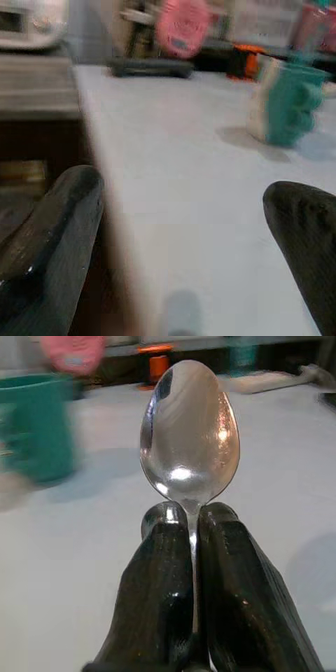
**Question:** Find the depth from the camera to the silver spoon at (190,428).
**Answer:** 11.6 centimeters.

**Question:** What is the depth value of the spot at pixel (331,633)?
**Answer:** 14.8 centimeters.

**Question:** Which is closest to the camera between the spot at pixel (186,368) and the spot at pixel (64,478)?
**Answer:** The spot at pixel (186,368).

